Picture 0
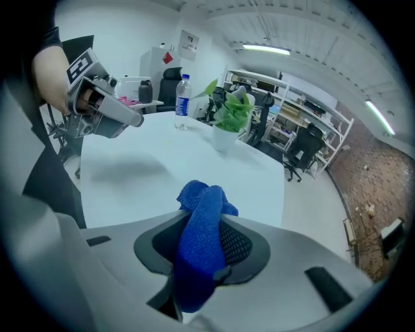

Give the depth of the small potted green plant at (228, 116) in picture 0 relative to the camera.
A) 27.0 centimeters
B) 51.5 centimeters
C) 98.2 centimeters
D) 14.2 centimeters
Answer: A) 27.0 centimeters
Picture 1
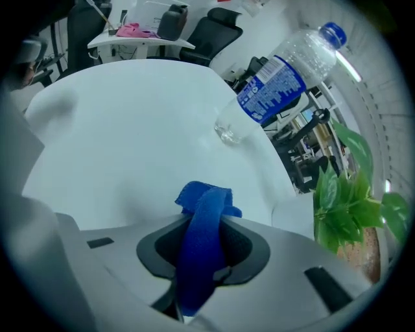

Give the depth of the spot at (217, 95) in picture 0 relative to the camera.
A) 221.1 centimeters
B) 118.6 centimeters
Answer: A) 221.1 centimeters
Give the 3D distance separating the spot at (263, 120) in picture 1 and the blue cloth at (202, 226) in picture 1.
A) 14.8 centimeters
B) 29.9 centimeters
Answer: A) 14.8 centimeters
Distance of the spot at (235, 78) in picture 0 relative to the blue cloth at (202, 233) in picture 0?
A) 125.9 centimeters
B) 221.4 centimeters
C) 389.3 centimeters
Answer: C) 389.3 centimeters
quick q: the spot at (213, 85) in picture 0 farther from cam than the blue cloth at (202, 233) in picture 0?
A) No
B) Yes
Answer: B) Yes
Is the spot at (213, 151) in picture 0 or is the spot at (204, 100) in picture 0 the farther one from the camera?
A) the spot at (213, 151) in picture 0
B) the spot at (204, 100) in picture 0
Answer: B) the spot at (204, 100) in picture 0
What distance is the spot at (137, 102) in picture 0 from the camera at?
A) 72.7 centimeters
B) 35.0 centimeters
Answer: A) 72.7 centimeters
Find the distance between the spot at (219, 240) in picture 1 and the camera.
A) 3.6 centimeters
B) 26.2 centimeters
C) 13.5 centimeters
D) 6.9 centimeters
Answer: D) 6.9 centimeters
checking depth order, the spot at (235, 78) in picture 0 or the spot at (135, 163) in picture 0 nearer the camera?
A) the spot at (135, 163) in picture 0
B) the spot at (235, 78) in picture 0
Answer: A) the spot at (135, 163) in picture 0
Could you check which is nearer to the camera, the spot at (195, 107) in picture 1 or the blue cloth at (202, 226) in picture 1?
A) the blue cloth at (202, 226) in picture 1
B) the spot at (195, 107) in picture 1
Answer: A) the blue cloth at (202, 226) in picture 1
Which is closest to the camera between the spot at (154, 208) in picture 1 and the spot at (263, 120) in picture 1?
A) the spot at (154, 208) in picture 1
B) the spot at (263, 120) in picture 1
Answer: A) the spot at (154, 208) in picture 1
